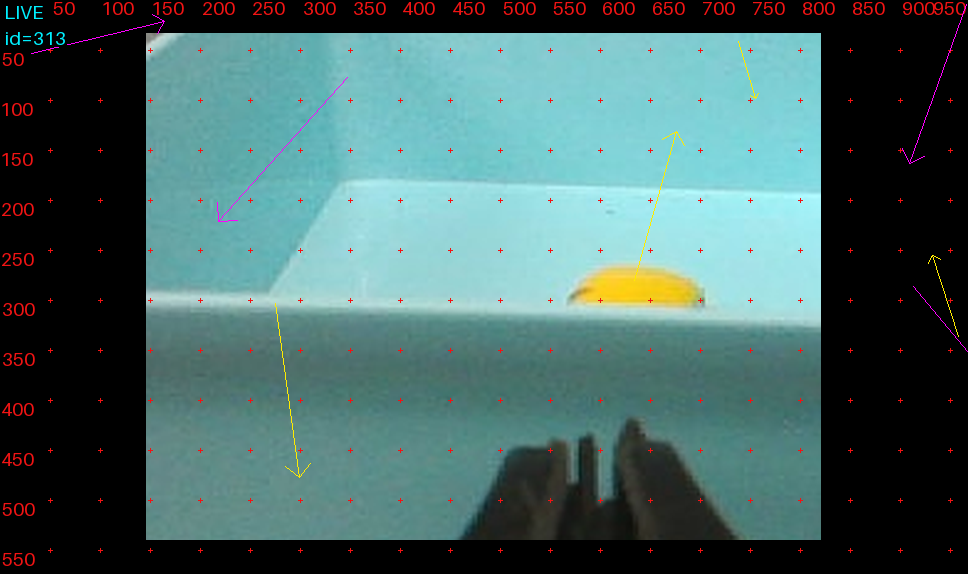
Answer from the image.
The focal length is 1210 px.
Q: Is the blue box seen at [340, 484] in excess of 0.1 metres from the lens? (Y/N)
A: Y.
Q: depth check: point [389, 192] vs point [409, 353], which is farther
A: Point [389, 192].
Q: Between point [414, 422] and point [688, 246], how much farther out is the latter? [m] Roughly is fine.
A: ~0.25 metres.
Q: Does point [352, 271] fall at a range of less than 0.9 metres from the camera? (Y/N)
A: Y.
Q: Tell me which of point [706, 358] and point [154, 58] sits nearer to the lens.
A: Point [706, 358].
